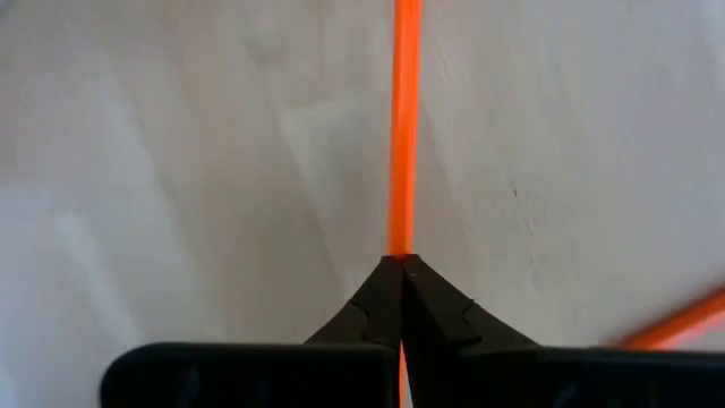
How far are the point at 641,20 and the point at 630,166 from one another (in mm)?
45

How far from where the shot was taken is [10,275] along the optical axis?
134 mm

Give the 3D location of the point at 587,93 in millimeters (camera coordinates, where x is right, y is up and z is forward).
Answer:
(71, 37, 116)

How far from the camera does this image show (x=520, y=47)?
115mm

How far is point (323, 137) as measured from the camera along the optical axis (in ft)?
0.40

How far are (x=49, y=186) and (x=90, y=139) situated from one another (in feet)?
0.08

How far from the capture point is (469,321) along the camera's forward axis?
6.6 centimetres

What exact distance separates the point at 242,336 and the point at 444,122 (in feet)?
0.34

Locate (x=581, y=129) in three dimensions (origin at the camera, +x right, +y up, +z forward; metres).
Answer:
(0.070, 0.025, 0.118)

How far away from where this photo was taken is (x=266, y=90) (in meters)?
0.12

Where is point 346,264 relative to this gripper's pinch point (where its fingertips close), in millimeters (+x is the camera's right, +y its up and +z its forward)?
(-17, -1, 19)

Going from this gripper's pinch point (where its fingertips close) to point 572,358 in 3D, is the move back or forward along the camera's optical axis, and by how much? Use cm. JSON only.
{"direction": "back", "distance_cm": 7.5}

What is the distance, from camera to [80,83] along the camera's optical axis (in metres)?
0.12

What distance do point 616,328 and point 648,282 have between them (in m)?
0.02

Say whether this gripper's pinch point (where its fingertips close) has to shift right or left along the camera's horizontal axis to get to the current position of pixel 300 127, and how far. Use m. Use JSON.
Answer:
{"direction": "left", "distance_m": 0.032}

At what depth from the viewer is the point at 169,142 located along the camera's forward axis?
0.12 m

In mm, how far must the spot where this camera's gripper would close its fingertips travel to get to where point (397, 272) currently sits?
19

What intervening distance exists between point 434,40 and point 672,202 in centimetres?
9.5

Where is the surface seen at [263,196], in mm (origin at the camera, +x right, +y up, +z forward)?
(-35, 4, 126)

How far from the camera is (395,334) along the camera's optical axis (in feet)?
0.20

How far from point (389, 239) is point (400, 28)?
6.8 cm

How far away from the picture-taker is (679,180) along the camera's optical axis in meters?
0.12
